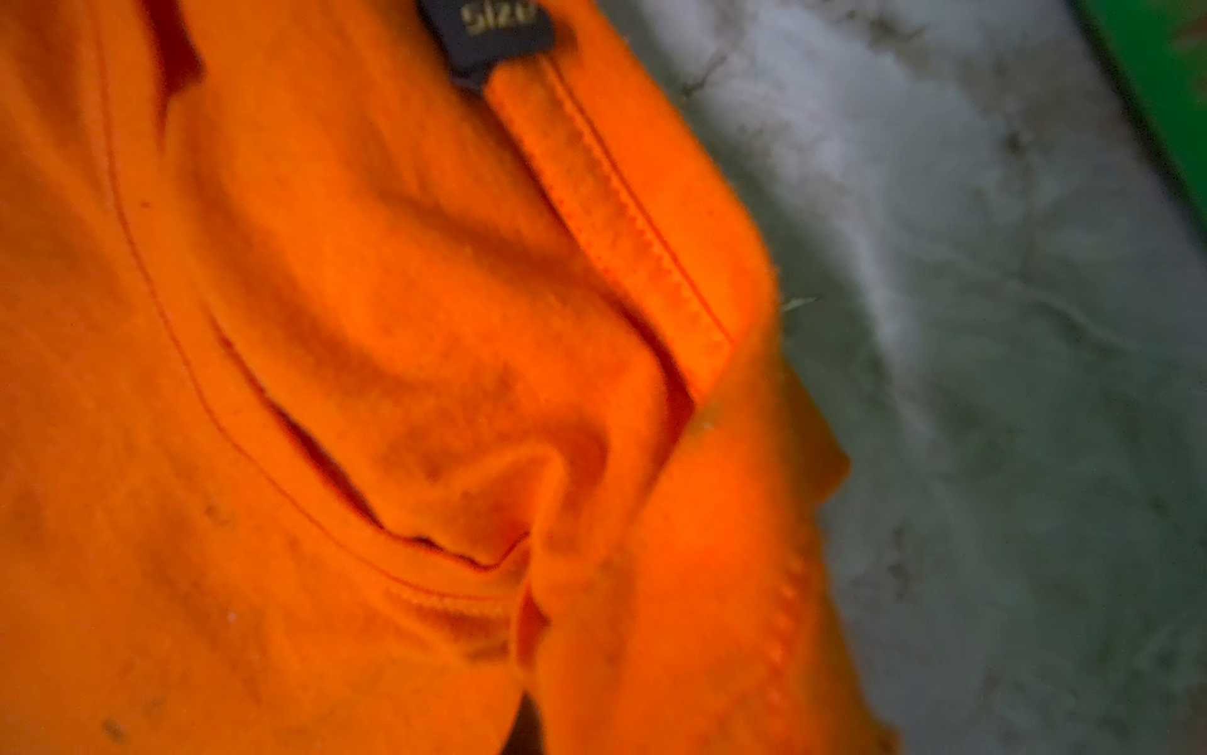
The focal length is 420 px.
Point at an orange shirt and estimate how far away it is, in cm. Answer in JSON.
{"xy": [421, 454], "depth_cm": 8.0}
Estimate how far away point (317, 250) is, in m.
0.078
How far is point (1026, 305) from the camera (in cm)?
8.2
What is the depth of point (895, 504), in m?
0.090
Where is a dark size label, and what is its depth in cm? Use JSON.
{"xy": [488, 33], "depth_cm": 7.1}
